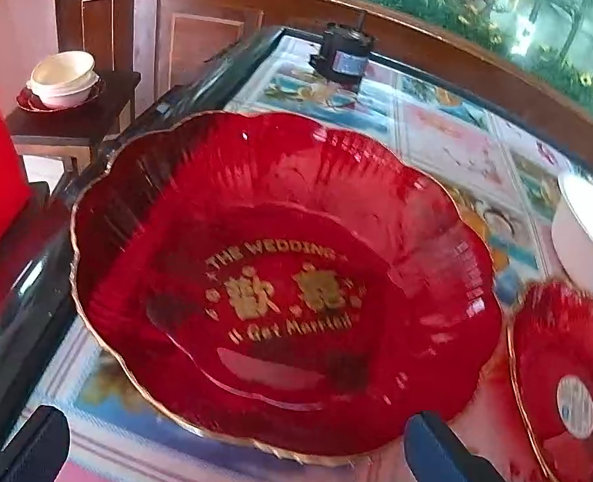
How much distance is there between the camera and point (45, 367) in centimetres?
14.5

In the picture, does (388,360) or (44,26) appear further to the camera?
(44,26)

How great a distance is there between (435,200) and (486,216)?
0.130 metres

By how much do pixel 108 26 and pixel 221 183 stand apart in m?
1.187

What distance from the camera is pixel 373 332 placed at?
0.667 feet

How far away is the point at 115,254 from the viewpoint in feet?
0.629

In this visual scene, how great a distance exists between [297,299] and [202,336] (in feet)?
0.174

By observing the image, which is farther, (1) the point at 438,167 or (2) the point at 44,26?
(2) the point at 44,26

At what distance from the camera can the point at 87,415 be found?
0.137 meters

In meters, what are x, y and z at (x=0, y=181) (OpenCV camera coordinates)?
(-0.378, -0.094, 0.425)

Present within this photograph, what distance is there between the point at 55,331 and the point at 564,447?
0.287 metres

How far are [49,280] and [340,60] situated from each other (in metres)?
0.368

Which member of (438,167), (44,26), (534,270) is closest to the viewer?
(534,270)

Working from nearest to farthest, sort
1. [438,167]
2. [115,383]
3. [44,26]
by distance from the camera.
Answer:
[115,383]
[438,167]
[44,26]

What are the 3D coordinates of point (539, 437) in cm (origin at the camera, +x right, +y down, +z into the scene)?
(14.4, 10.2, 18.2)

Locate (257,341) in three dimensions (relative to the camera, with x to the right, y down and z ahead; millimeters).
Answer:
(-18, 46, 183)

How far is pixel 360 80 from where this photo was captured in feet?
1.439

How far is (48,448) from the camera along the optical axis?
0.079 metres

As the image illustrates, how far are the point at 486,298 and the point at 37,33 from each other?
137.1cm

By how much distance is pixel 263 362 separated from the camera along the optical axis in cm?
17.7

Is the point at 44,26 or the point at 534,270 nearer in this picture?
the point at 534,270

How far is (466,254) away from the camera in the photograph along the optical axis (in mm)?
199

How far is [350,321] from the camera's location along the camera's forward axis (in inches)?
8.03
